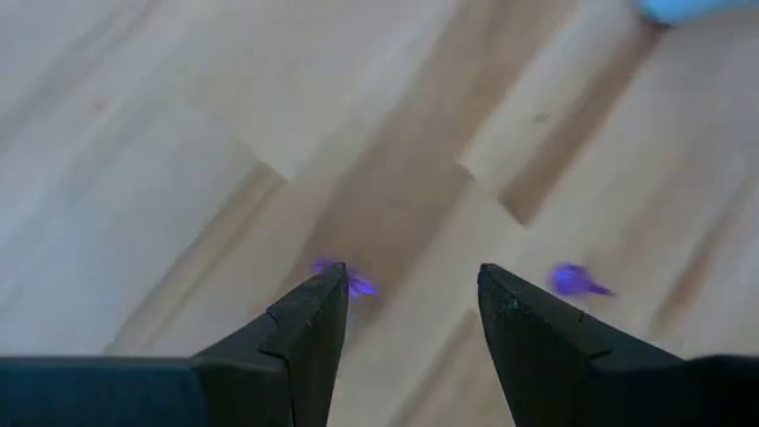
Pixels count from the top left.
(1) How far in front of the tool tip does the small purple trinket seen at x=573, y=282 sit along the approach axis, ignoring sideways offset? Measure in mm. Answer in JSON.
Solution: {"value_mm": 54}
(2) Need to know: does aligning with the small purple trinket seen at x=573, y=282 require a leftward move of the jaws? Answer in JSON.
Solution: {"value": false}
